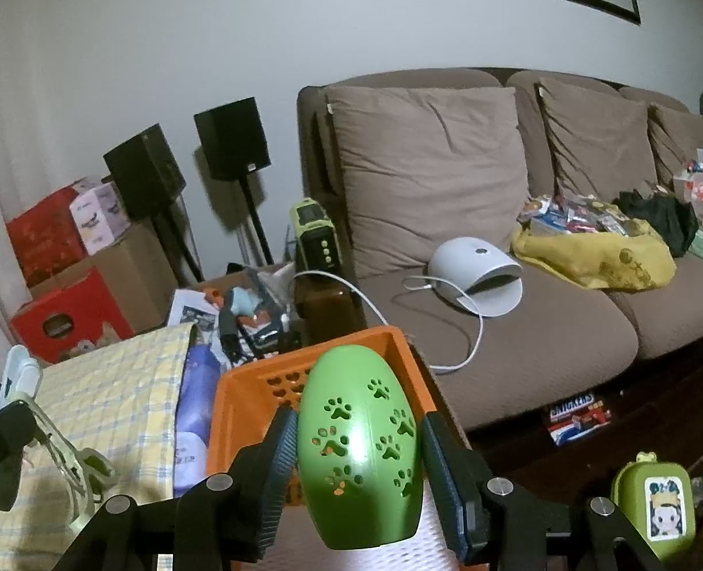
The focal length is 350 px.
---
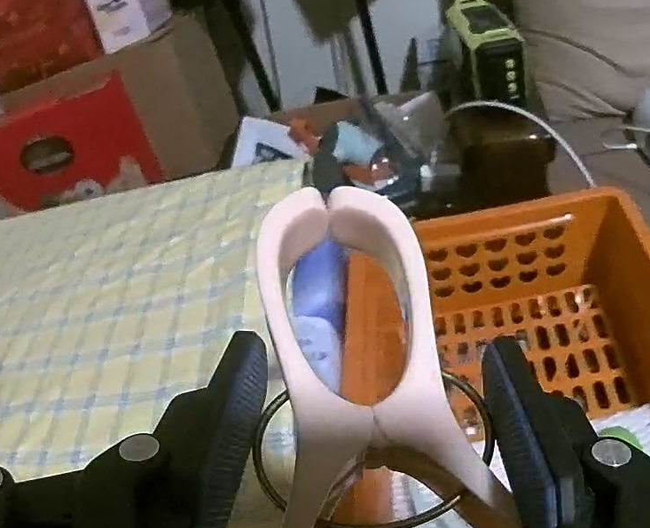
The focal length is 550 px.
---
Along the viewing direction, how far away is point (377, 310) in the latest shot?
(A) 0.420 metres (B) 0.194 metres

(A)

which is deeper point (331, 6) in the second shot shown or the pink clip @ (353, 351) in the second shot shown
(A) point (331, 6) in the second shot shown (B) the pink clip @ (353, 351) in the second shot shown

(A)

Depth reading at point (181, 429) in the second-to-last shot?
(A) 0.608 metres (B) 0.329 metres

(B)

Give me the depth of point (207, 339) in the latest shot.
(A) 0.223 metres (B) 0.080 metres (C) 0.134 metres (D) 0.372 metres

(D)

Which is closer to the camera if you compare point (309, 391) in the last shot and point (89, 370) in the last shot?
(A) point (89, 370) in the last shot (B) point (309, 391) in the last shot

(B)

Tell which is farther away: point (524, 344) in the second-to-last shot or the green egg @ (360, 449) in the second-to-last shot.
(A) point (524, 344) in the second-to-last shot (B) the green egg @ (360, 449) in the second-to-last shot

(A)

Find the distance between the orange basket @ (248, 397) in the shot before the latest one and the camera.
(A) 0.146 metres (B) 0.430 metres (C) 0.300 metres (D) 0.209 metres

(B)

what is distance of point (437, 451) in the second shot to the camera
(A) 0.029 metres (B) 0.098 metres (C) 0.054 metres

(B)

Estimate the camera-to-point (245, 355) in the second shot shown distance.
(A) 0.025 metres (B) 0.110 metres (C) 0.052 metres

(B)

